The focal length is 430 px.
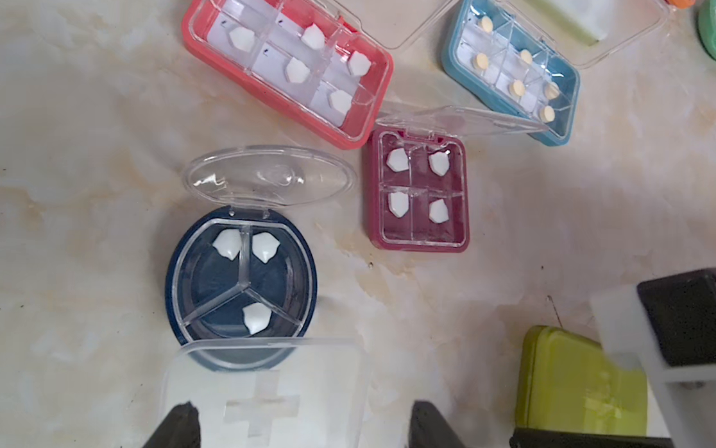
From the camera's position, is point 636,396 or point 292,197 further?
point 636,396

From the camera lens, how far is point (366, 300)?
0.820 feet

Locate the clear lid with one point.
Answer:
[317,378]

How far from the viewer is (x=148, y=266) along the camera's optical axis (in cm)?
19.3

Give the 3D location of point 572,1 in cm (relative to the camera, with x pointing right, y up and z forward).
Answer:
(16.6, 16.6, 35.8)

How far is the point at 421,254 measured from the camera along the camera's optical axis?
0.272 meters

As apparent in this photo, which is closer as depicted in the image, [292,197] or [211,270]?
[211,270]

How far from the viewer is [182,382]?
197mm

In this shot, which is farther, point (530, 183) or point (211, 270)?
point (530, 183)

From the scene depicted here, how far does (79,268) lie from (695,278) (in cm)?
24.7

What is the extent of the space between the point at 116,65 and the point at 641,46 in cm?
44.1

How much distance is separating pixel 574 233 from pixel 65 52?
1.127 ft

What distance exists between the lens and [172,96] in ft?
0.674

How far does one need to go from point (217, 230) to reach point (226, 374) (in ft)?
0.217

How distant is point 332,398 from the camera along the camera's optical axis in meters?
0.234

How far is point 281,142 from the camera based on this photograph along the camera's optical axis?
0.766 ft

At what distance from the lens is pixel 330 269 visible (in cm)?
24.1

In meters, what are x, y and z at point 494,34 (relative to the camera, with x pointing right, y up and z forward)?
(0.095, 0.128, 0.318)
